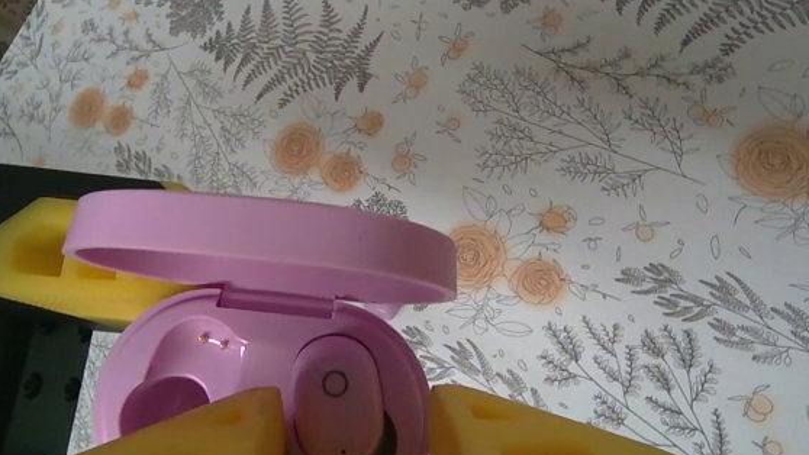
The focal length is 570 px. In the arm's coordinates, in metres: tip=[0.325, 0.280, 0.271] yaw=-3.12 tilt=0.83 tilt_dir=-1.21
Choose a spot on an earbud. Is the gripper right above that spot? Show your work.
Earbud: at (339, 420)
Going straight down, the gripper lands at: (356, 412)
Gap right in the picture ~ -0.003 m
Gap up in the picture ~ -0.001 m
Picture right, in the arm's axes = (cos(yaw), sin(yaw)) = (cos(-3.12), sin(-3.12)) = (-1.000, -0.022)
Picture up, in the arm's axes = (-sin(yaw), cos(yaw)) = (0.022, -1.000)
Move = gap right * picture right + gap up * picture up = -0.003 * (-1.000, -0.022) + (-0.001) * (0.022, -1.000) = (0.003, 0.001) m
Goal = tip + move = (0.325, 0.280) + (0.003, 0.001) = (0.328, 0.281) m
Distance to move = sqrt(0.003**2 + 0.001**2) = 0.003 m
Lined up (within 0.02 m)? 0.003 < 0.02, so yes
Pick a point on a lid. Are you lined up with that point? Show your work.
Lid: at (260, 244)
Going straight down, the gripper lands at: (356, 412)
Gap right in the picture ~ -0.001 m
Gap up in the picture ~ 0.021 m
Picture right, in the arm's axes = (cos(yaw), sin(yaw)) = (cos(-3.12), sin(-3.12)) = (-1.000, -0.022)
Picture up, in the arm's axes = (-sin(yaw), cos(yaw)) = (0.022, -1.000)
Move = gap right * picture right + gap up * picture up = -0.001 * (-1.000, -0.022) + 0.021 * (0.022, -1.000) = (0.001, -0.021) m
Goal = tip + move = (0.325, 0.280) + (0.001, -0.021) = (0.326, 0.259) m
Distance to move = sqrt(0.001**2 + (-0.021)**2) = 0.021 m
Lined up (within 0.02 m)? 0.021 >= 0.02, so no
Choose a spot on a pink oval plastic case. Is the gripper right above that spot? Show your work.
Pink oval plastic case: at (215, 334)
Going straight down, the gripper lands at: (356, 412)
Gap right in the picture ~ -0.026 m
Gap up in the picture ~ 0.014 m
Picture right, in the arm's axes = (cos(yaw), sin(yaw)) = (cos(-3.12), sin(-3.12)) = (-1.000, -0.022)
Picture up, in the arm's axes = (-sin(yaw), cos(yaw)) = (0.022, -1.000)
Move = gap right * picture right + gap up * picture up = -0.026 * (-1.000, -0.022) + 0.014 * (0.022, -1.000) = (0.026, -0.013) m
Goal = tip + move = (0.325, 0.280) + (0.026, -0.013) = (0.351, 0.267) m
Distance to move = sqrt(0.026**2 + (-0.013)**2) = 0.029 m
Lined up (within 0.02 m)? 0.029 >= 0.02, so no
